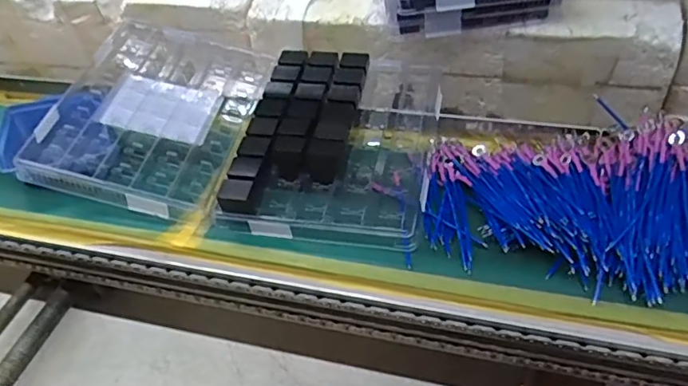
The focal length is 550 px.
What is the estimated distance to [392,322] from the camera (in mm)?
418

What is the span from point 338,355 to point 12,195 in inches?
14.12

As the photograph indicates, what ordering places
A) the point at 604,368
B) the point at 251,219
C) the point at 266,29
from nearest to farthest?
the point at 604,368 < the point at 251,219 < the point at 266,29

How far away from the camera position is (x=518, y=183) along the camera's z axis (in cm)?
45.0

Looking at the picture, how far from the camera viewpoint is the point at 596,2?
0.55 meters

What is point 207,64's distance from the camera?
580mm

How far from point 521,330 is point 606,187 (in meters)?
0.14

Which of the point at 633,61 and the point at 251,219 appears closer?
the point at 251,219

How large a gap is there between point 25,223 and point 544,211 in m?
0.45

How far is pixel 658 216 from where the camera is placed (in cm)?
40.7

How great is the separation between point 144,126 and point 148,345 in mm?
209

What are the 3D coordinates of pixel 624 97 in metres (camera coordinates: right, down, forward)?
(0.289, -0.098, 0.563)

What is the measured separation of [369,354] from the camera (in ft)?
1.61

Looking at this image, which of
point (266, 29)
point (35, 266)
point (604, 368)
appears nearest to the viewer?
point (604, 368)

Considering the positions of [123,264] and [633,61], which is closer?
[123,264]

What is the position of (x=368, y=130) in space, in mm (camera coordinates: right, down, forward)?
(23, -59, 517)

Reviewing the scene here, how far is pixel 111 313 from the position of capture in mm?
561

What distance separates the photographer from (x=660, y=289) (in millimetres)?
371

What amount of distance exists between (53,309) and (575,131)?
0.51 meters

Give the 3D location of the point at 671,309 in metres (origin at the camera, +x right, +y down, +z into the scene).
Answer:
(0.221, 0.078, 0.367)

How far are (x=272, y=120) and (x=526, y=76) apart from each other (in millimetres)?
277

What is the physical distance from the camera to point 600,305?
374 millimetres

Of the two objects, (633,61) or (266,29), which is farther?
(266,29)
